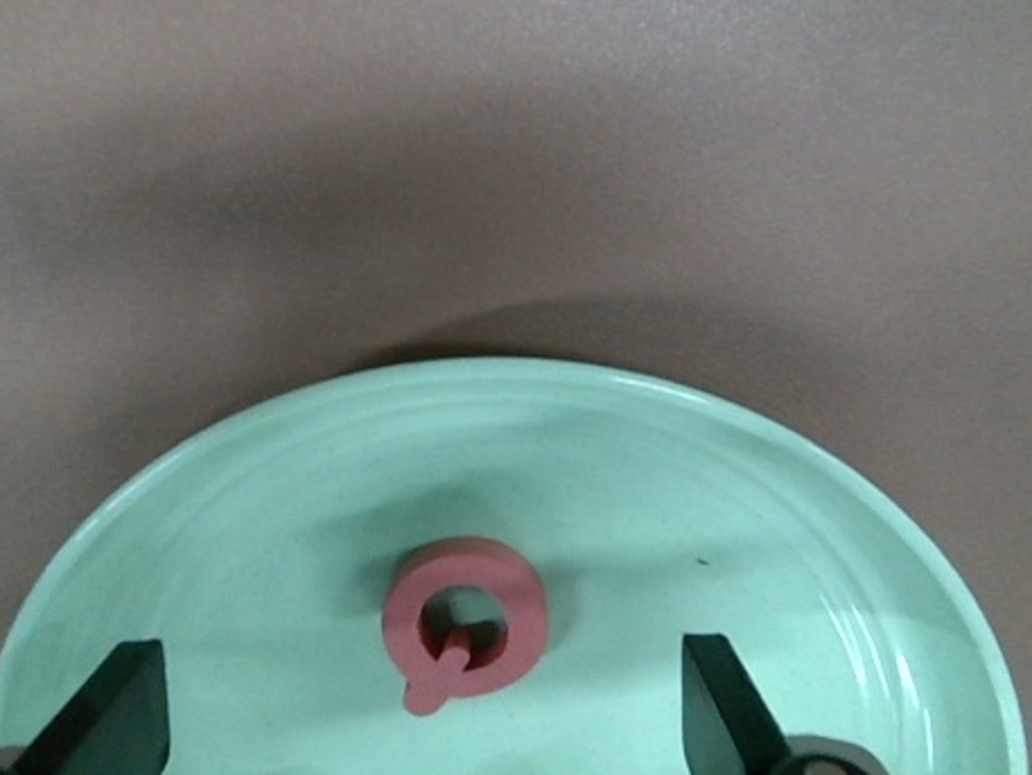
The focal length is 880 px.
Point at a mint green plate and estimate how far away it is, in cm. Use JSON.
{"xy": [669, 511], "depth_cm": 16.9}
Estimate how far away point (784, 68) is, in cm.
15.0
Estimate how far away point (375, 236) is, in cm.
16.0
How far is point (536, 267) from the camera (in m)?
0.160
